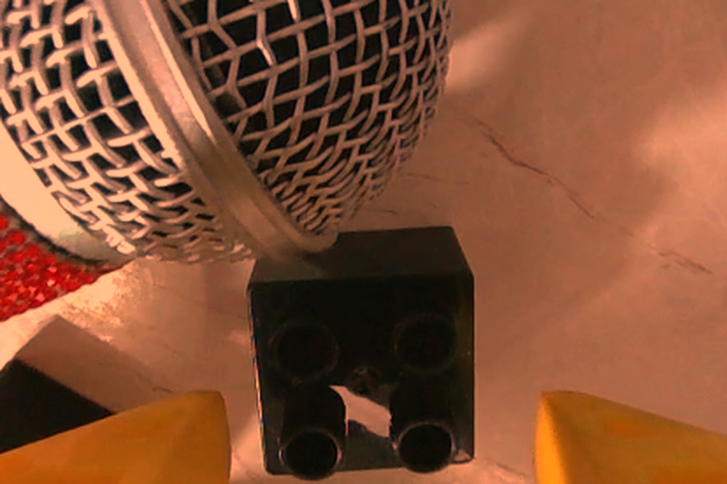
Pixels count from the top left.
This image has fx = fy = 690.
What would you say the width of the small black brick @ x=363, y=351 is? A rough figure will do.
29 mm
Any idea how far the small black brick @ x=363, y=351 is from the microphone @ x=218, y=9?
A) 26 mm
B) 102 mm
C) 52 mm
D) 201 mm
C
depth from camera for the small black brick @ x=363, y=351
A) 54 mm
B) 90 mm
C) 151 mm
B
